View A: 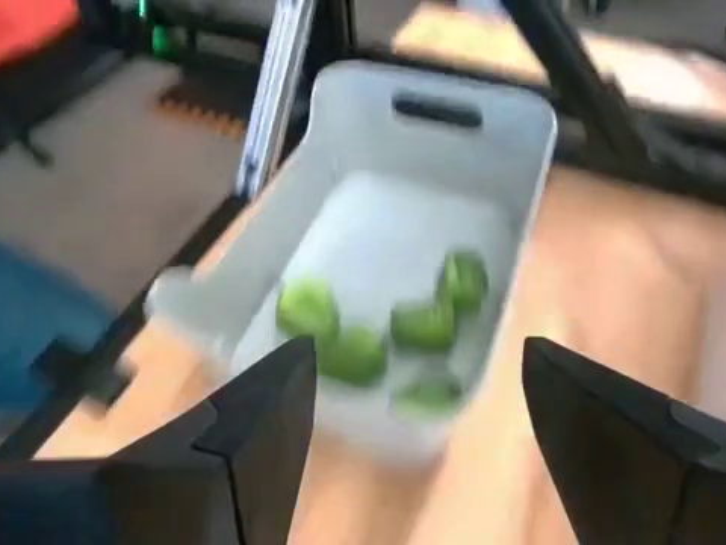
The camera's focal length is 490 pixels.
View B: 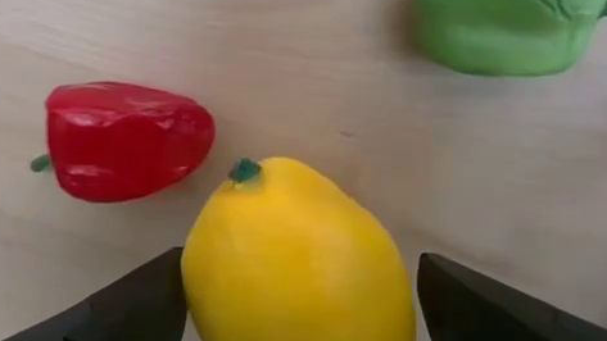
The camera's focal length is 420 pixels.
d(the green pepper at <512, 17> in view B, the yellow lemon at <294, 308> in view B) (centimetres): 7
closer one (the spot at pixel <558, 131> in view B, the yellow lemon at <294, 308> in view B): yellow lemon at <294, 308> in view B
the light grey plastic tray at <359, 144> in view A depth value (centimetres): 31
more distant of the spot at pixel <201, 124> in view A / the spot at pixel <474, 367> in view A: spot at pixel <201, 124> in view A
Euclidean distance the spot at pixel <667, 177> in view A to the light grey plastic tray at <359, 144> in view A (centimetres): 20
